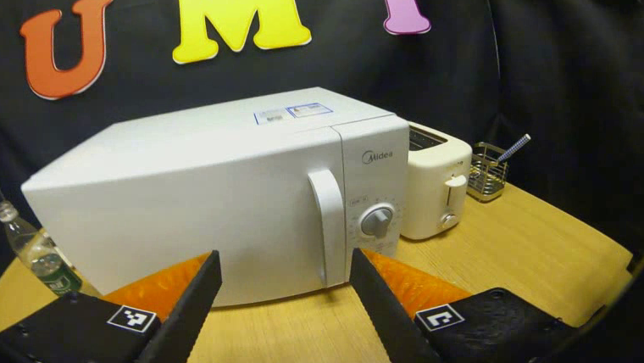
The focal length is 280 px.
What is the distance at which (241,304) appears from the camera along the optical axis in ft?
1.074

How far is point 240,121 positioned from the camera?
0.970 ft

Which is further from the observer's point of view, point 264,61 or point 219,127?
point 264,61

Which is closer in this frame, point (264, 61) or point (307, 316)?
point (307, 316)

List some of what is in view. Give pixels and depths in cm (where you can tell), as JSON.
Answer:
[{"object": "round grey dial", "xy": [377, 221], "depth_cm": 28.8}, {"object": "light wooden tabletop", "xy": [294, 354]}, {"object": "metal utensil", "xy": [513, 148], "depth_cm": 41.7}, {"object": "vertical white handle", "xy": [328, 226], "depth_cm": 25.0}, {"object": "white microwave oven", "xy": [227, 200], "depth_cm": 22.6}, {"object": "clear plastic bottle", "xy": [35, 250]}]

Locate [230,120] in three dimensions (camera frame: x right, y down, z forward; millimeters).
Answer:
(-111, -83, 305)

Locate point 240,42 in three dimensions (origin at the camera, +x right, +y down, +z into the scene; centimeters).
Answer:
(-19.9, -38.5, 56.3)

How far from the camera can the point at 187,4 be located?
0.466 metres

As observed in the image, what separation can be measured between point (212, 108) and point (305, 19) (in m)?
0.425

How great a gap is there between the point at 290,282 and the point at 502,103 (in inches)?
40.23

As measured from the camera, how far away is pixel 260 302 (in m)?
0.332

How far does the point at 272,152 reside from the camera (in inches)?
8.58

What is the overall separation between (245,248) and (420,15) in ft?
2.784

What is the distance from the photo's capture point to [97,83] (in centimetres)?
45.0

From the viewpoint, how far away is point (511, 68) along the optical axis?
2.423 ft

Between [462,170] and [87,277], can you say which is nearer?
[87,277]

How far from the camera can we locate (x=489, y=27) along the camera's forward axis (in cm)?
72.2

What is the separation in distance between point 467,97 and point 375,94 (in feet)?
1.246
